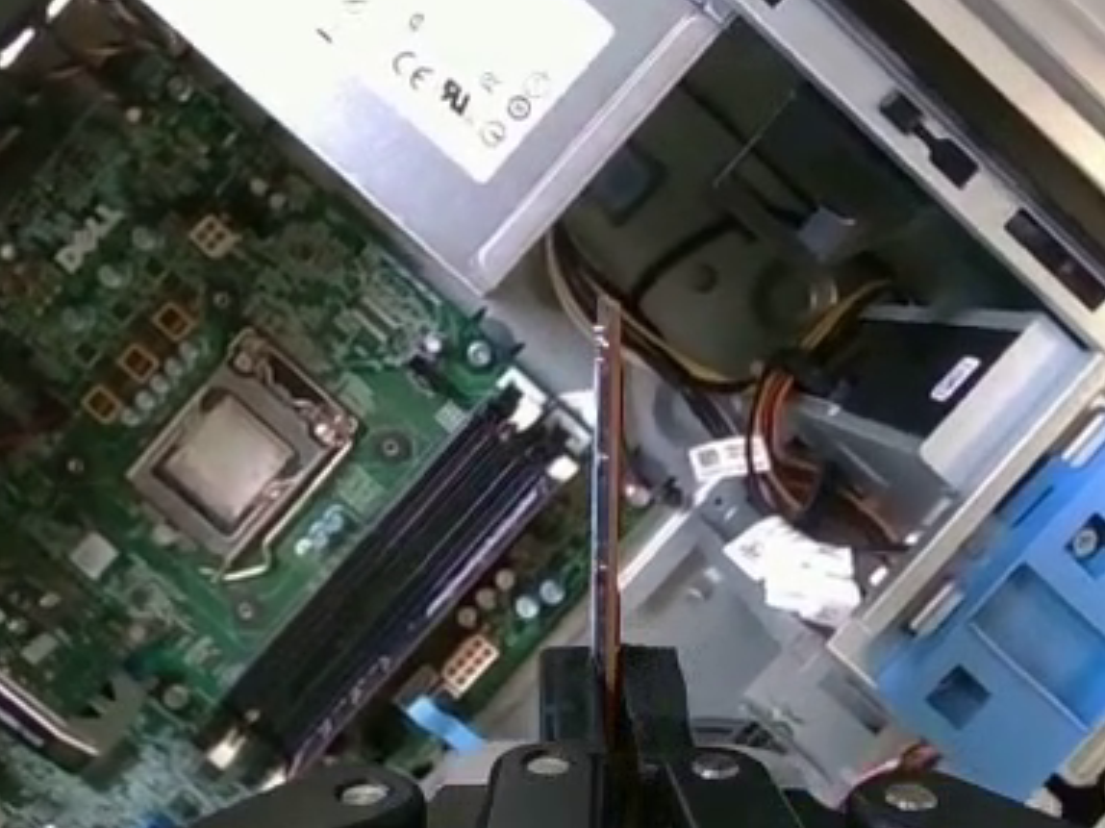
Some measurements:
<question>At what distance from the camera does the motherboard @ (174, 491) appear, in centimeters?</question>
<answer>about 38.0 cm</answer>
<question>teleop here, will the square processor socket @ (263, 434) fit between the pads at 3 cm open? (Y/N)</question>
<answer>N</answer>
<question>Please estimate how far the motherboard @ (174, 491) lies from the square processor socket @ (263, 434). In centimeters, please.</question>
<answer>about 3.6 cm</answer>
